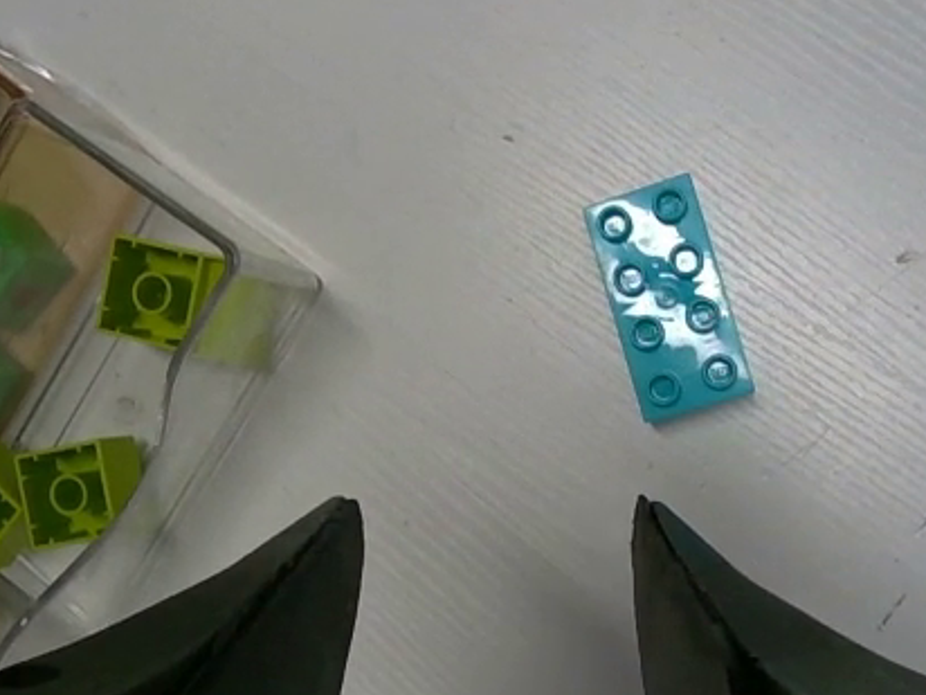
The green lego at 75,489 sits 20.0 cm from the gripper's fingertips.
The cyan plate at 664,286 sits 11.6 cm from the gripper's fingertips.
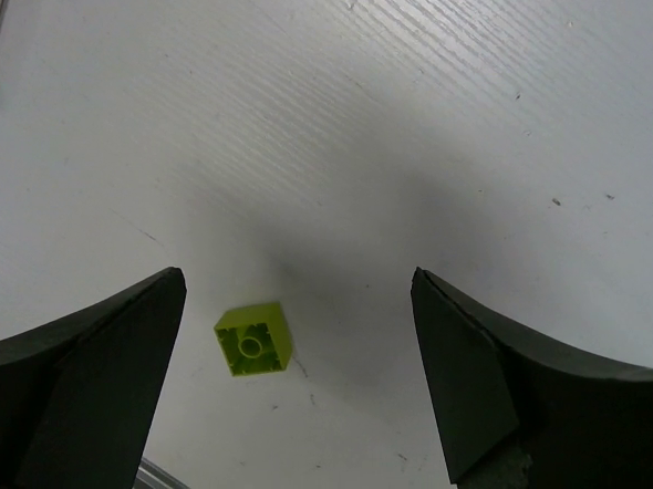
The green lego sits 9.2 cm from the gripper's fingertips.
